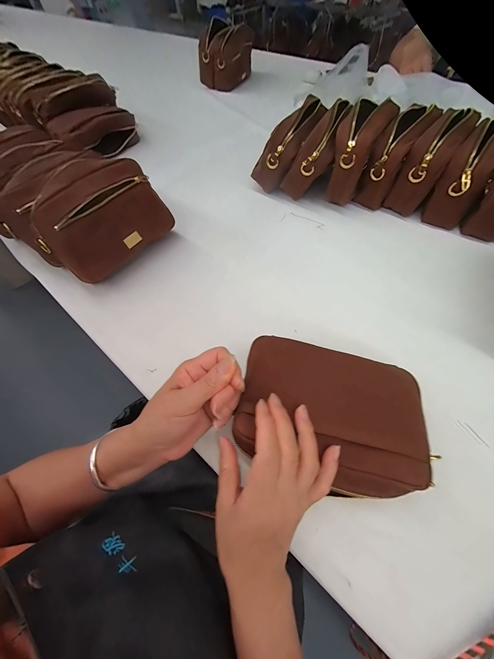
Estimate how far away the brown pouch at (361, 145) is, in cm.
45.8
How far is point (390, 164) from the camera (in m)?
0.427
